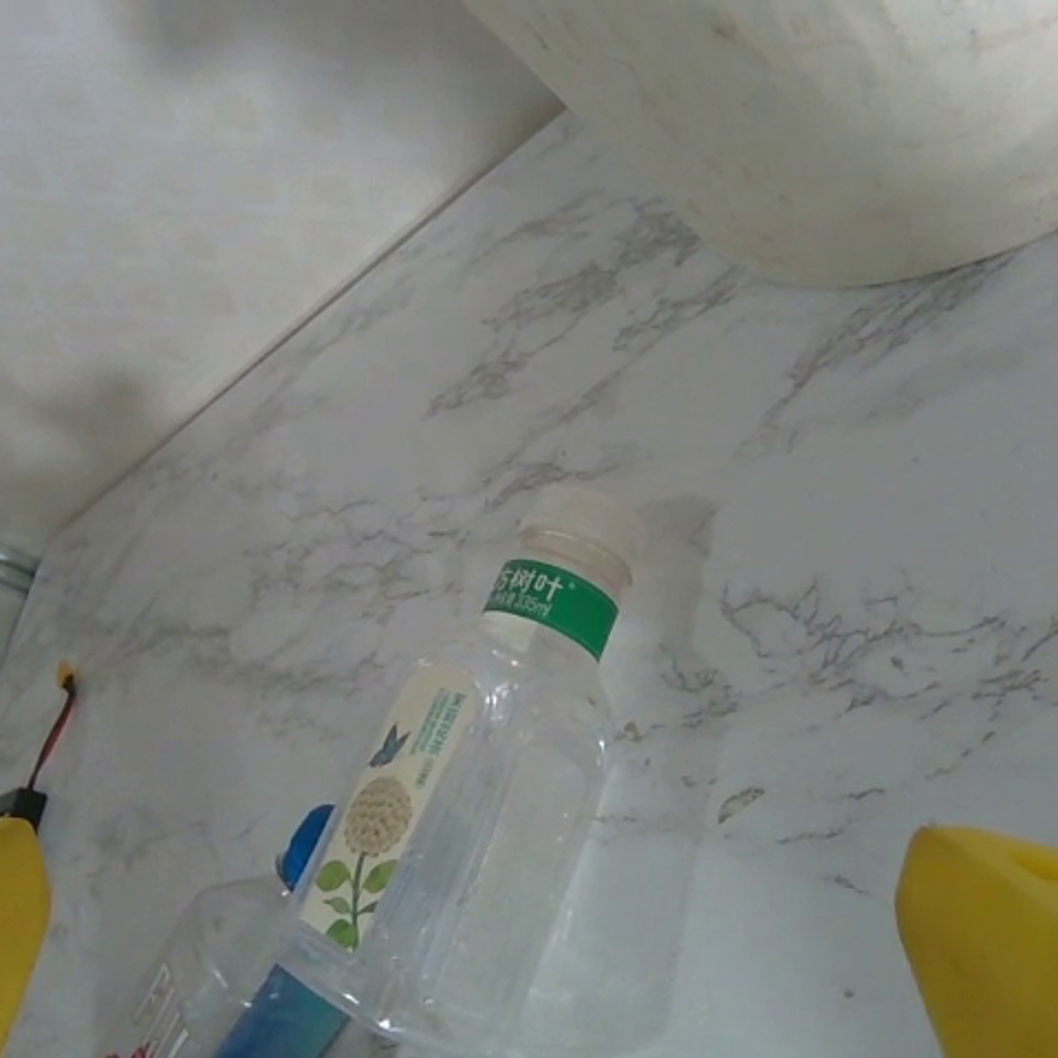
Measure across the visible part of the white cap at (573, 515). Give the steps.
Real span ≈ 3.7 cm
Edge pixels: (534, 503), (645, 539)
Span in the image = √((645 - 534)² + (539 - 503)²) = 117 px
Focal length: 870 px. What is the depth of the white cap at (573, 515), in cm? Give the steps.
Distance from the camera = focal length · real span / span in the image = 870 · 3.7 / 117 = 27.5 cm
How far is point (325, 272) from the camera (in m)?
0.582
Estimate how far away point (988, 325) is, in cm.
23.8
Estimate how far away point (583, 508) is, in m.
0.272
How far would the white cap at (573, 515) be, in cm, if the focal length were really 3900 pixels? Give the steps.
Distance from the camera = focal length · real span / span in the image = 3900 · 3.7 / 117 = 123.3 cm
